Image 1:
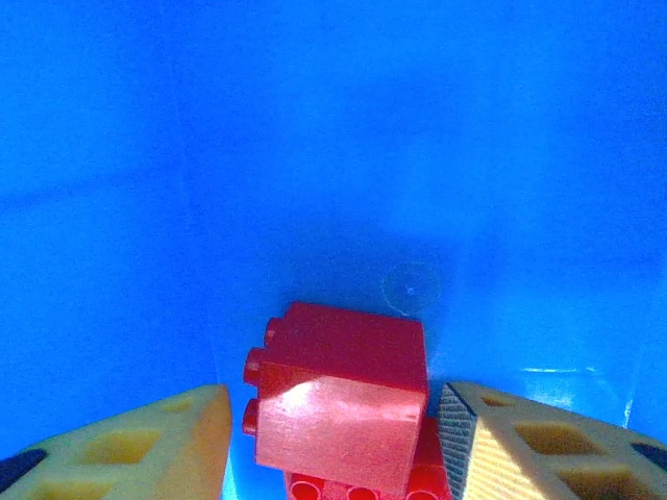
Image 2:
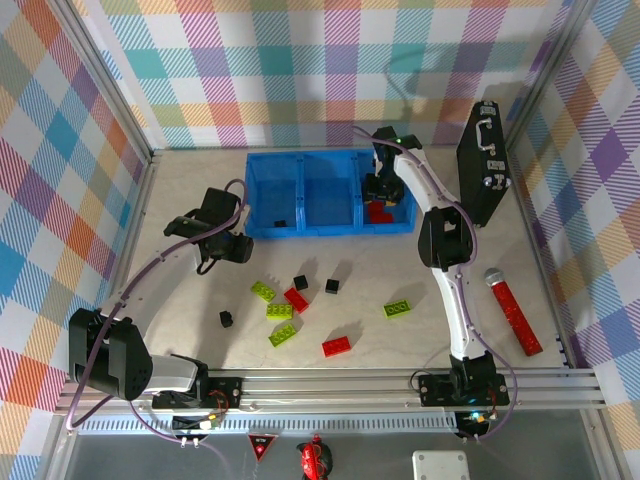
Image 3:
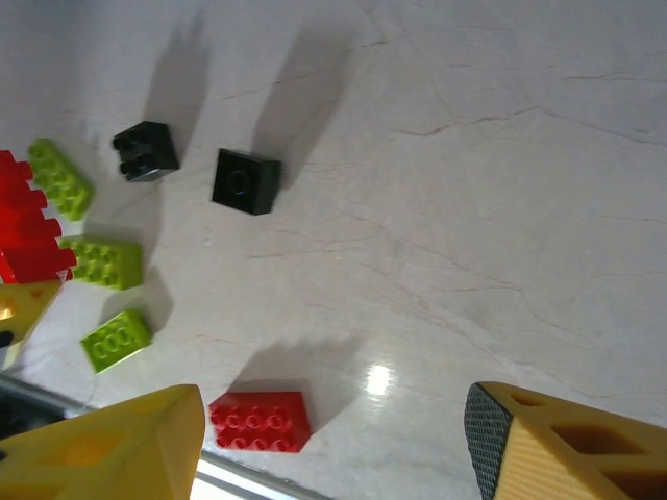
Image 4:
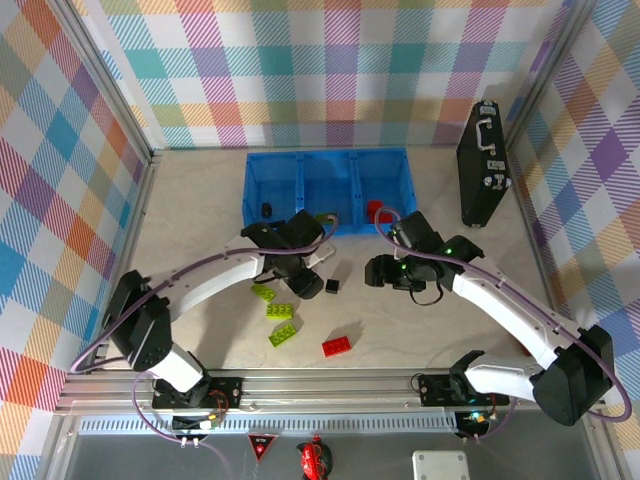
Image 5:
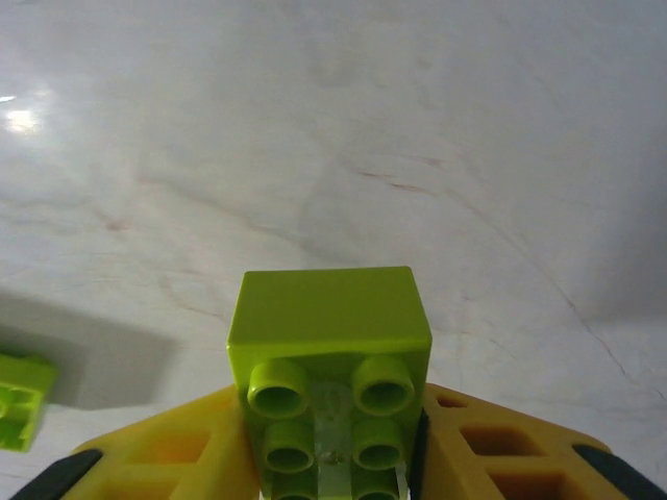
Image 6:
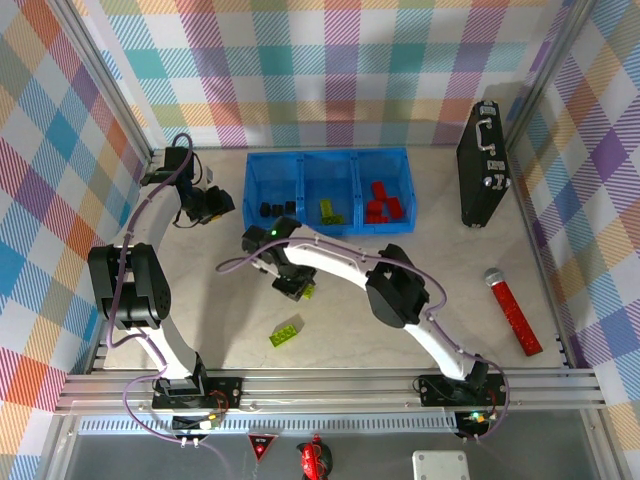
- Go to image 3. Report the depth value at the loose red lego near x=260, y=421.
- 25.5 centimetres.
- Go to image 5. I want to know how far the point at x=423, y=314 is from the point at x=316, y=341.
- 1.9 centimetres.
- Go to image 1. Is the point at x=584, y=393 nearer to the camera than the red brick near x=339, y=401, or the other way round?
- The red brick near x=339, y=401.
